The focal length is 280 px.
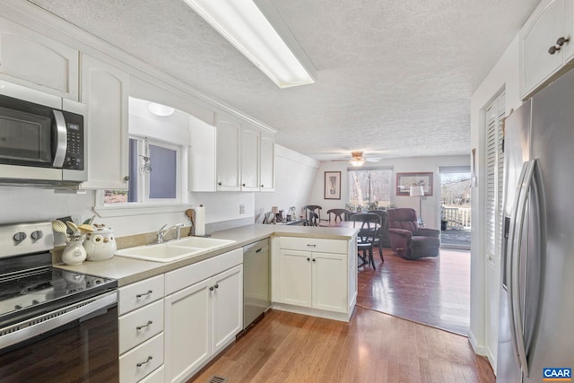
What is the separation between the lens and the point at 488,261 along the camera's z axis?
216cm

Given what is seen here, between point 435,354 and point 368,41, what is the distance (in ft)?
7.90

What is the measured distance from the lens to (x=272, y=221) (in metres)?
5.02

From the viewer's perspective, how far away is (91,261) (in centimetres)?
168

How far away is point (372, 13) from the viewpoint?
138 centimetres

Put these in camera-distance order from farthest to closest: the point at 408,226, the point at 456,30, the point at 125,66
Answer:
the point at 408,226
the point at 125,66
the point at 456,30

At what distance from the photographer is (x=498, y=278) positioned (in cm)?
187

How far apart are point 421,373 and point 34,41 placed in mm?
3089

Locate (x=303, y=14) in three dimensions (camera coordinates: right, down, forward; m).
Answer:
(0.08, -0.88, 1.39)

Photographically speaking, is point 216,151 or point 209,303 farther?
point 216,151

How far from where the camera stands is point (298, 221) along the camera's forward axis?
5.92 meters

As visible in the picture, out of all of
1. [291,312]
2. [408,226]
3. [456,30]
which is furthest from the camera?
[408,226]

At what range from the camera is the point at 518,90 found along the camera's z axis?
1.47 metres

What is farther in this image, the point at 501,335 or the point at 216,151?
the point at 216,151

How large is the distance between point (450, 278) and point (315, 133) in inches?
122

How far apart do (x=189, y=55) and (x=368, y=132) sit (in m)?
2.85

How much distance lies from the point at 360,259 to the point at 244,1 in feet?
16.2

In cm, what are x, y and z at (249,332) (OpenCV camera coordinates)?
(-35, 132, 260)

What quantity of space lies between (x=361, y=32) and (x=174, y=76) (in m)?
1.43

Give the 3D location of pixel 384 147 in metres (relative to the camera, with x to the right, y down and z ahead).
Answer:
(1.85, -0.84, 5.29)

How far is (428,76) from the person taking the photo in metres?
2.12

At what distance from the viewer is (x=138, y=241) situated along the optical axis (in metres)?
2.16

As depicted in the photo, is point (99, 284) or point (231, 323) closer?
point (99, 284)
